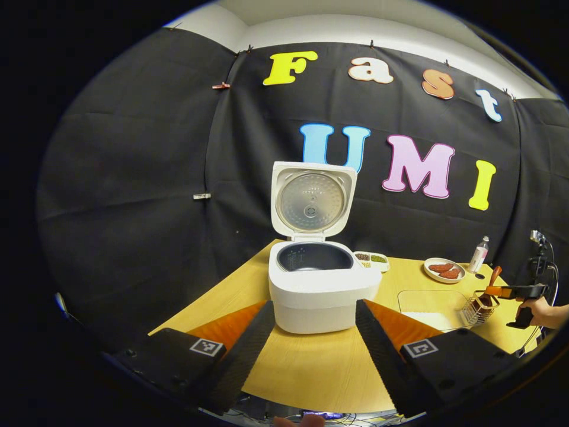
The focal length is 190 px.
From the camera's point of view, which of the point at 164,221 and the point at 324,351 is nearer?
the point at 324,351

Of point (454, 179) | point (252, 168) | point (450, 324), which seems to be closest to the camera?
point (450, 324)

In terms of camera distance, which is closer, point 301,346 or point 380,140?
point 301,346

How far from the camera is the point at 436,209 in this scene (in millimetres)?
649

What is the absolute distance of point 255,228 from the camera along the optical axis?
101.9 centimetres

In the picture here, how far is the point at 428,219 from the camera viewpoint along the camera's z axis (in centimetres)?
67.0

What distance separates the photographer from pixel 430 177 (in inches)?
25.54

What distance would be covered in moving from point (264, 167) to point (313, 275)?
0.73m

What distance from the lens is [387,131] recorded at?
71.7 cm

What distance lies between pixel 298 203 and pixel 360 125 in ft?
1.91

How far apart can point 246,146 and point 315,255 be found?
72.8 centimetres

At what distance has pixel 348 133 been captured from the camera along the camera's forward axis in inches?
30.72

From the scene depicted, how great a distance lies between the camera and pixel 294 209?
1.789ft

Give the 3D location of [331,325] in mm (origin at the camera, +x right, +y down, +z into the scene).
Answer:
(90, 271, 327)

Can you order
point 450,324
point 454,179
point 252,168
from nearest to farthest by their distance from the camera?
point 450,324 < point 454,179 < point 252,168

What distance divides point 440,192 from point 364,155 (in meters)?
0.41

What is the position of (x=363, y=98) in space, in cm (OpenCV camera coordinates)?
(35.7, -65.2, 71.5)

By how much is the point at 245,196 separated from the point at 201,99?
68.0 centimetres

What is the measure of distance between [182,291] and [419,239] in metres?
1.23

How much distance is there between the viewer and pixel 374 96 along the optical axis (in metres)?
0.69

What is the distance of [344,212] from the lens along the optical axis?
1.795ft

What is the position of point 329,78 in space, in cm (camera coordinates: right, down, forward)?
(19.4, -80.9, 73.7)
